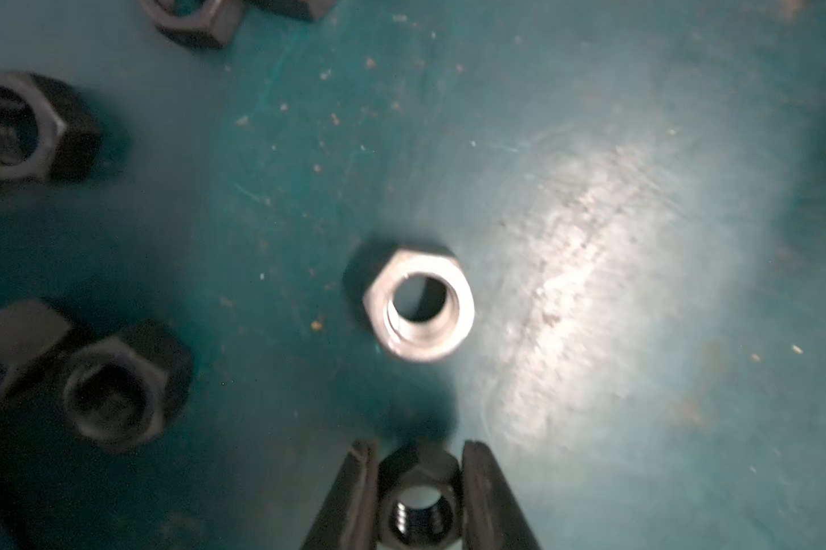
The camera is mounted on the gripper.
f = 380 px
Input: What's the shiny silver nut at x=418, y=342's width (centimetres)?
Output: 2.3 cm
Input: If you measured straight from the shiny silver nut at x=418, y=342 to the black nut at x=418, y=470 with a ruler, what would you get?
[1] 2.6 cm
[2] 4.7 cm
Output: 1
